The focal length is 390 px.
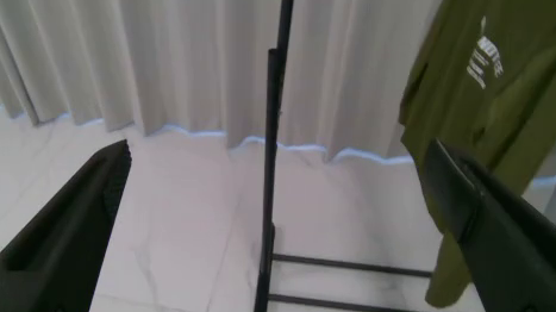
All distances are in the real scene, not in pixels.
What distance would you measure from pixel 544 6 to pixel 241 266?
101.7cm

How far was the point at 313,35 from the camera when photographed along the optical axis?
4.592ft

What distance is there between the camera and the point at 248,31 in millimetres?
1414

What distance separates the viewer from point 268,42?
144.3 cm

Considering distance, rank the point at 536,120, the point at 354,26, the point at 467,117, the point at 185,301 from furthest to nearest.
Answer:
the point at 354,26, the point at 185,301, the point at 467,117, the point at 536,120

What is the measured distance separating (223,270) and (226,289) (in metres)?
0.070

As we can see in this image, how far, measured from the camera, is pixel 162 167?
1.582m

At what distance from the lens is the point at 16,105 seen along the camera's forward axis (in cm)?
169.6

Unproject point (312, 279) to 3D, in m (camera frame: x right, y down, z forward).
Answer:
(0.108, 0.395, 1.239)

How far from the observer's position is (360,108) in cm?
159.7

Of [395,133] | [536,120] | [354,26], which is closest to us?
[536,120]

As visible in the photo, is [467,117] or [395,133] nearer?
[467,117]

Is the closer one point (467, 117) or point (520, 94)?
point (520, 94)

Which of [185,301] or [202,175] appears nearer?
[185,301]

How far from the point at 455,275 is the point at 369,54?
0.912 meters

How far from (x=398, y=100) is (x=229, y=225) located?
785mm

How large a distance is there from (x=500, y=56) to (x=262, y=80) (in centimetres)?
101.1

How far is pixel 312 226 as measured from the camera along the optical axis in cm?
140.2

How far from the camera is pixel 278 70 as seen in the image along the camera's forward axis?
2.421 feet

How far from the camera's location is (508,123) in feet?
2.046

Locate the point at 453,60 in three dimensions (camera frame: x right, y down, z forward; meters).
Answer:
(0.341, -0.188, 0.787)

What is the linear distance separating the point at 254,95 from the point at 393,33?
0.578 meters

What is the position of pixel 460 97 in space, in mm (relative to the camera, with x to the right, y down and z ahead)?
(339, -110, 751)
